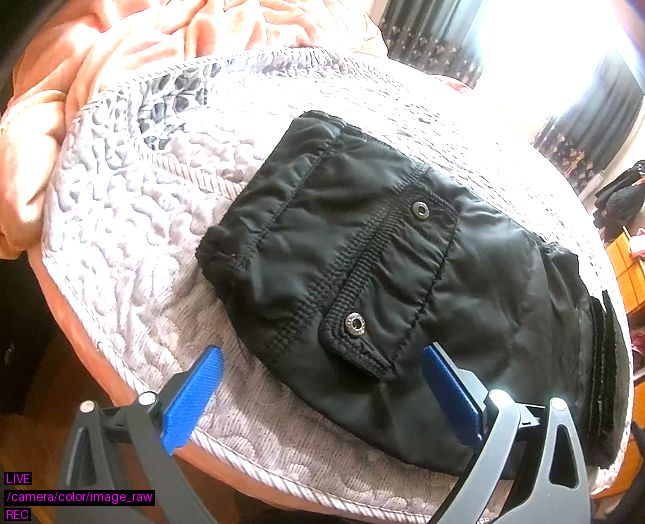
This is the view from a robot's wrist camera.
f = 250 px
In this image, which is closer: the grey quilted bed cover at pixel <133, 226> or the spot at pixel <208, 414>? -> the spot at pixel <208, 414>
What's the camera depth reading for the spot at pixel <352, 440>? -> about 4.7 in
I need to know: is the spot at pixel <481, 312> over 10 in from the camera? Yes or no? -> no
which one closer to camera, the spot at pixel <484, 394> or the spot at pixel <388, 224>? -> the spot at pixel <484, 394>
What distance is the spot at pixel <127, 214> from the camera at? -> about 6.2 in
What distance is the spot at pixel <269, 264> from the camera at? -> about 4.7 in
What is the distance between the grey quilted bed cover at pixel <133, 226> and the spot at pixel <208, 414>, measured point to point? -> about 6.0 in
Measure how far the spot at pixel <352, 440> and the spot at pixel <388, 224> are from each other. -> about 5.0 in
